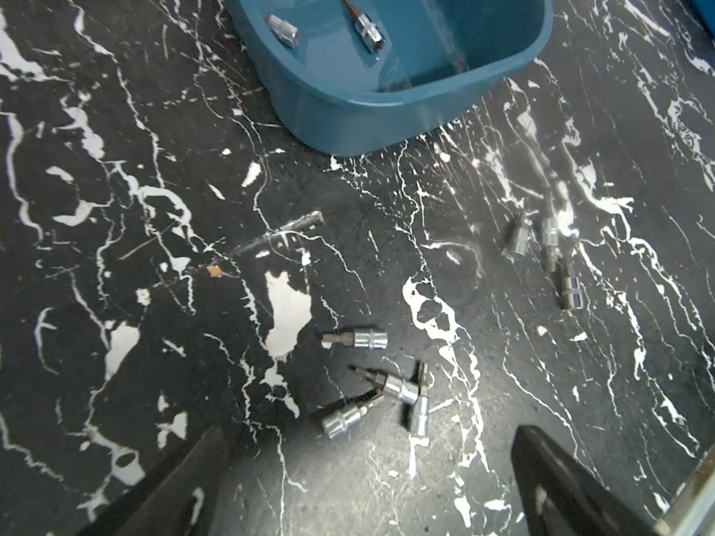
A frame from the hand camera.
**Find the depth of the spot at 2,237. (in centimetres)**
I'd estimate 14.9 cm.

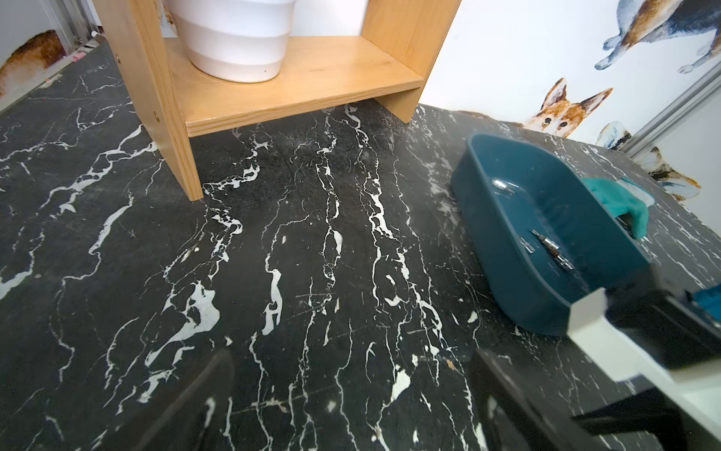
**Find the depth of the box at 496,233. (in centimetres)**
I'd estimate 25.4 cm.

